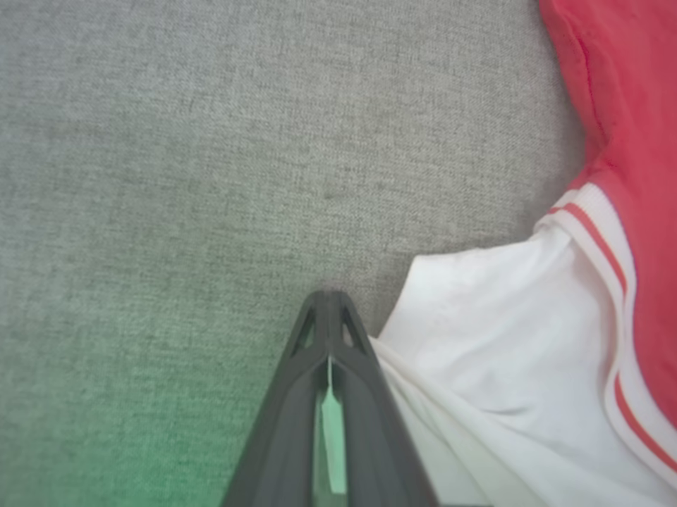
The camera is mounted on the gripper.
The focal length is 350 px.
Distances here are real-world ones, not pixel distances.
How far is it from pixel (201,451) over to pixel (349,270)?
=> 64 mm
What depth does the camera see pixel (201,451) at?
=> 87 mm
How far does pixel (94,124) lie from the point of view of this shot?
=> 98 mm
Kindly provide the distance between pixel (199,305) and pixel (94,124).
=> 61 mm
